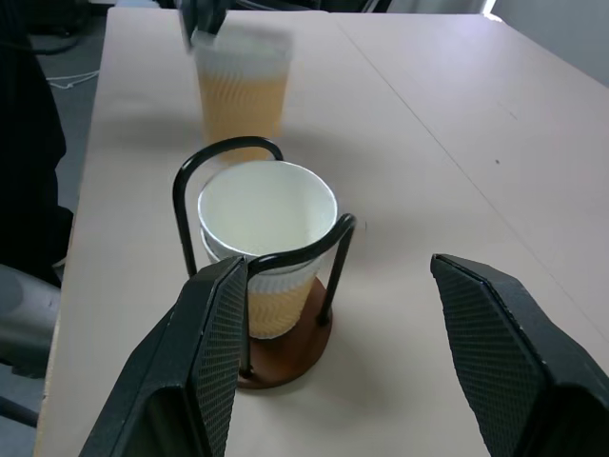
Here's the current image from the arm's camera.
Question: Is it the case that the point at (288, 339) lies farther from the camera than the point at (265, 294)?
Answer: Yes.

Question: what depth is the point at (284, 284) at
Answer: 18.7 cm.

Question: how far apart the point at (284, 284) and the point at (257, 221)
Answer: 5.0 cm.

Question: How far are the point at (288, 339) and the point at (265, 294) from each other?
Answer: 7.1 cm.

